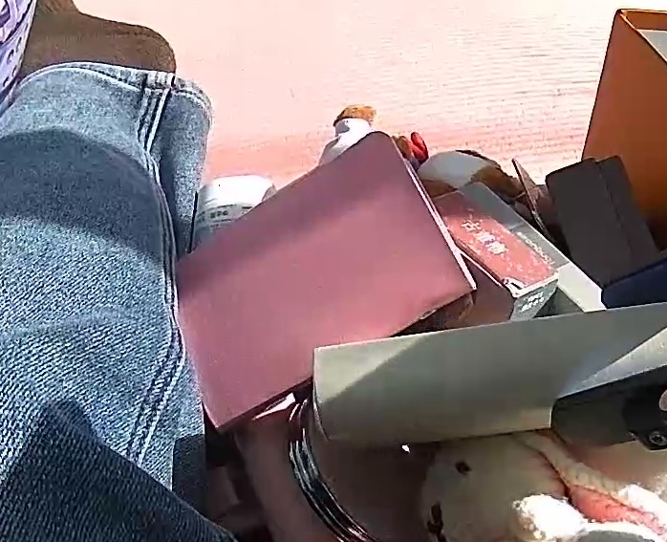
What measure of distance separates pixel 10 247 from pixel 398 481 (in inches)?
5.83

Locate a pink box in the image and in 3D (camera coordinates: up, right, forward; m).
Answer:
[323, 271], at (0.000, -0.003, 0.244)

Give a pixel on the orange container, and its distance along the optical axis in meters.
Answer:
(656, 137), 0.298 meters

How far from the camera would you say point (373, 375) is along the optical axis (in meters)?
0.20

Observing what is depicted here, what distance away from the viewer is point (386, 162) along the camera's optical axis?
0.810 ft

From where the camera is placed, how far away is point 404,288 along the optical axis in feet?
0.75

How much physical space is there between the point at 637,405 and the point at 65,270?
170mm

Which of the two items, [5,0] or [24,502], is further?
[5,0]

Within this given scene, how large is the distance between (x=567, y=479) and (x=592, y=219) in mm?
110

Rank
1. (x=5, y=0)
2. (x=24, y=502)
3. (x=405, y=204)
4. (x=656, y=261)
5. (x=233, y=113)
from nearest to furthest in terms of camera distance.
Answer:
(x=24, y=502), (x=656, y=261), (x=405, y=204), (x=5, y=0), (x=233, y=113)

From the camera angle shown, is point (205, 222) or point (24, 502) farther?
point (205, 222)

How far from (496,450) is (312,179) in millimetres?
117

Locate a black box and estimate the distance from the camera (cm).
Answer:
(600,214), 26.9 cm

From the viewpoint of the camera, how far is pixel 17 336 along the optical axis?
0.579 ft

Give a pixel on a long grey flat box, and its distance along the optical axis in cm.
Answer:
(514,367), 18.9 cm

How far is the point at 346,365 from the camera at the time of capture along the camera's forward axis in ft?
0.68

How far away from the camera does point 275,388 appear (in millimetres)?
240

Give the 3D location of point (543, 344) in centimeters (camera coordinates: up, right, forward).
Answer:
(-1.9, 5.7, 18.7)

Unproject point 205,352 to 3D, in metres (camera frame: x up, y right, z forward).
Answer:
(-0.028, -0.046, 0.253)

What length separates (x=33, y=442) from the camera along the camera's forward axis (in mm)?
144

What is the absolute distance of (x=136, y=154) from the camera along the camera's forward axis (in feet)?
1.12

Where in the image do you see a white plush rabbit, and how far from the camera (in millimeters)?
[550, 509], 195 millimeters

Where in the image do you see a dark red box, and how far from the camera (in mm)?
[499,243], 252 mm
